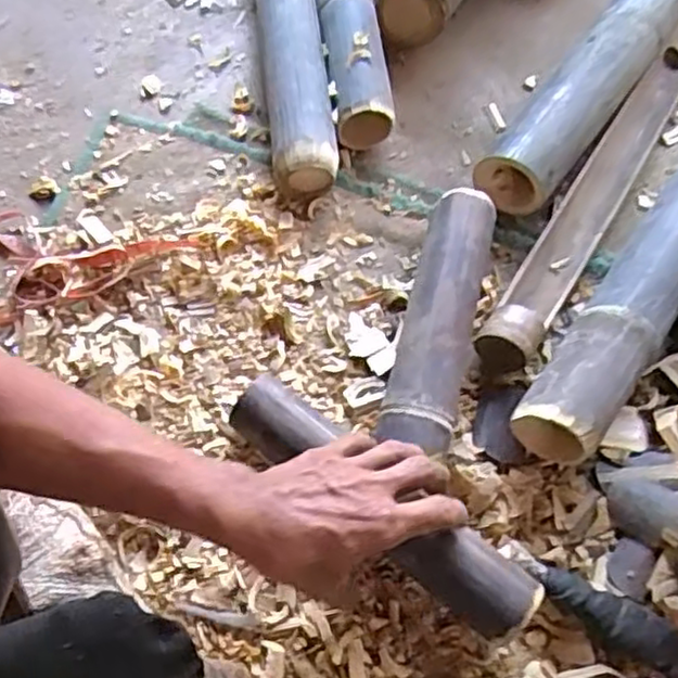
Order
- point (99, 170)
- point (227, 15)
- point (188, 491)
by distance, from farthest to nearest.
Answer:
1. point (227, 15)
2. point (99, 170)
3. point (188, 491)

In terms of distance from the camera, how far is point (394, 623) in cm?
58.8

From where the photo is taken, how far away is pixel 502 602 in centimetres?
54.7

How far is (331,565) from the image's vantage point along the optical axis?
48.3 cm

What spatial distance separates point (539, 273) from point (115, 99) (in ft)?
1.548

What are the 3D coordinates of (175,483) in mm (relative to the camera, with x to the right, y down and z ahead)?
(-101, 87, 436)

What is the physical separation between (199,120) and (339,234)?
0.655 feet

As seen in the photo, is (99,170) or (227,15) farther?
(227,15)

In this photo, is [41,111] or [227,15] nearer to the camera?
[41,111]

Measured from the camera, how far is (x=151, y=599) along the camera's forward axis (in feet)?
1.846

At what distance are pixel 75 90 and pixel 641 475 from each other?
25.99 inches

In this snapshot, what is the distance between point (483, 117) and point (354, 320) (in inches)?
11.46

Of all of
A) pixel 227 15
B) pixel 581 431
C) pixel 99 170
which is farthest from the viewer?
pixel 227 15

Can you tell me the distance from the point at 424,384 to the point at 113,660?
0.314m

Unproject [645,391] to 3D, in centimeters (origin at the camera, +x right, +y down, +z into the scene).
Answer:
(26.0, 4.7, 71.3)

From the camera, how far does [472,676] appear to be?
589 millimetres

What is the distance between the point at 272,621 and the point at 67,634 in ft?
0.533

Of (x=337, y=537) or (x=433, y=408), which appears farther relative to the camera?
(x=433, y=408)

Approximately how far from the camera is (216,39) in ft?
2.762

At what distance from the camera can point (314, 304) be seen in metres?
0.703

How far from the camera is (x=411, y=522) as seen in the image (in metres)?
0.506

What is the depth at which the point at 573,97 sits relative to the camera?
0.771 m

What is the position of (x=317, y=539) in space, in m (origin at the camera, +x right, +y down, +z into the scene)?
(-0.017, 0.128, 0.477)
